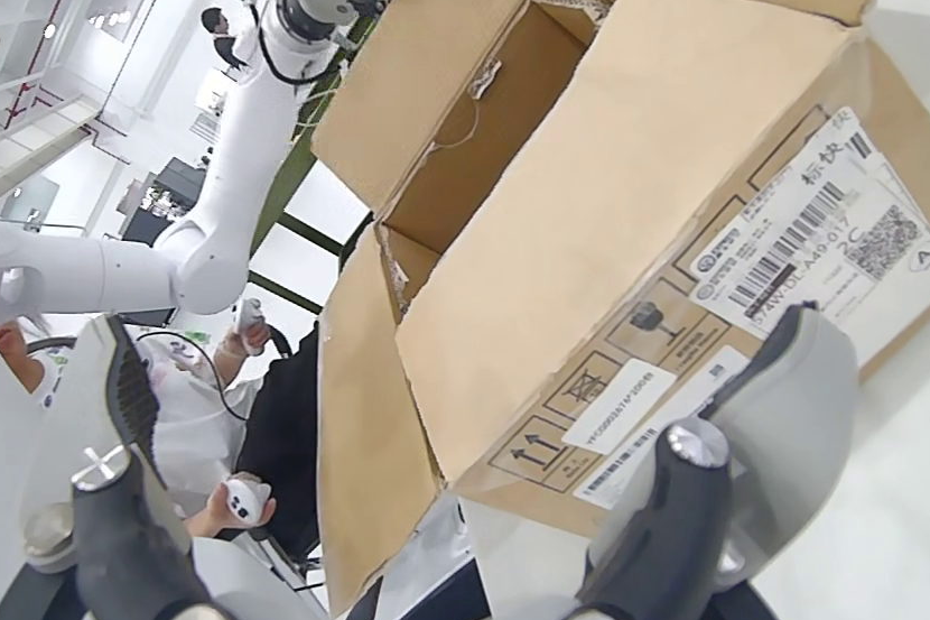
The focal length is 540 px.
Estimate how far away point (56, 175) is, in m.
5.705
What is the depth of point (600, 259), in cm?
21.4
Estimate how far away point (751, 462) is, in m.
0.078
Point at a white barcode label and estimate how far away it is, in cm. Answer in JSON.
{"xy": [836, 236], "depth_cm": 19.6}
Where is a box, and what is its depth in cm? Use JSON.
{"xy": [602, 169], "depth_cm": 23.4}
